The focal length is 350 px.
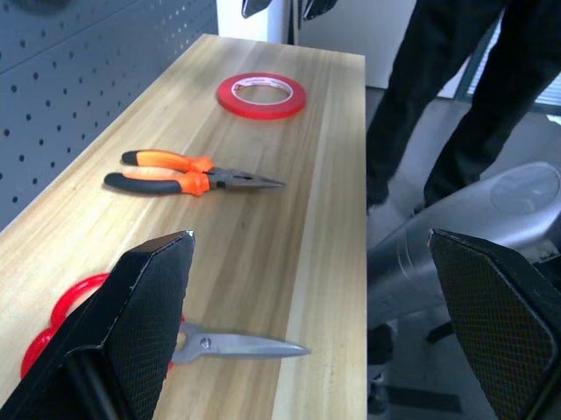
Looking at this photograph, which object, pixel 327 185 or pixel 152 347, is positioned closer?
pixel 152 347

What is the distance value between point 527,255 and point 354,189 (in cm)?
16.4

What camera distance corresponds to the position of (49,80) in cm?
31.7

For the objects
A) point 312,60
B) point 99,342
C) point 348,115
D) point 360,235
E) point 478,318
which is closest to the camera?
point 99,342

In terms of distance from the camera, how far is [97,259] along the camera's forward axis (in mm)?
265

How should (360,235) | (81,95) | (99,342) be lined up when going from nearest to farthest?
(99,342)
(360,235)
(81,95)

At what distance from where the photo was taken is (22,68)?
0.286 metres

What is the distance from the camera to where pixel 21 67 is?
0.935 feet

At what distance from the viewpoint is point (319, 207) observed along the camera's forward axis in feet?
1.055

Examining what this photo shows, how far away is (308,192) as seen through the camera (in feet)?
1.101

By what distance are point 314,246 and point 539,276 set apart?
22.1cm

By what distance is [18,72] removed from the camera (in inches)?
11.19

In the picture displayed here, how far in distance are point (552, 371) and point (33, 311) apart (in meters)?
0.280

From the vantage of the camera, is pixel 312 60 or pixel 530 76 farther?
pixel 530 76

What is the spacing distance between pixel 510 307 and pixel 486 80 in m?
1.049

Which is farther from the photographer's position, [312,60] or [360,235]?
[312,60]

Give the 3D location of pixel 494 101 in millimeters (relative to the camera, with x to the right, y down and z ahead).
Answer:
(571, -292, 909)

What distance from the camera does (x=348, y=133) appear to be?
0.415 meters

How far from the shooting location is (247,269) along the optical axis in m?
0.268

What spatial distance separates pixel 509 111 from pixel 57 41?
1011mm

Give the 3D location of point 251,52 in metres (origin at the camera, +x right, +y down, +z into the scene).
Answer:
(-0.048, -0.264, 0.573)

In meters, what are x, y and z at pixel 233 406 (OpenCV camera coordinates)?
(-0.027, 0.115, 0.201)

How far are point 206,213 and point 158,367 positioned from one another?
9.41 inches
